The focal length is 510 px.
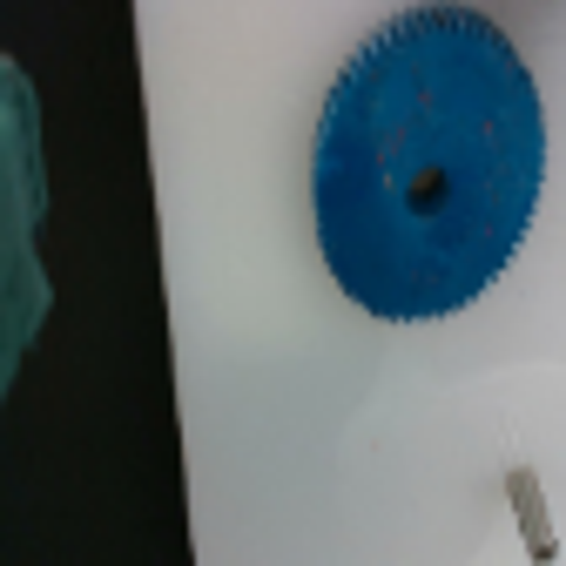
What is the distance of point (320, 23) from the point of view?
0.212m

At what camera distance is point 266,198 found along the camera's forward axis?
0.230 meters

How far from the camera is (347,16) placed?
0.700 ft

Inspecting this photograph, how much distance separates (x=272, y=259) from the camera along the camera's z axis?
239mm

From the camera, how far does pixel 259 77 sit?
21.4cm

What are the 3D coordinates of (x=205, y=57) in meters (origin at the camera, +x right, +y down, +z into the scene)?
(-0.035, -0.100, 0.208)

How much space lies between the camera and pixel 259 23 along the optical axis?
20.6cm

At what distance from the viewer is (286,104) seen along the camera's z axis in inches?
8.66

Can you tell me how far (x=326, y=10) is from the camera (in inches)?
8.29

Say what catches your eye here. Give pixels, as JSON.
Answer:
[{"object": "blue gear", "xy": [427, 178]}]
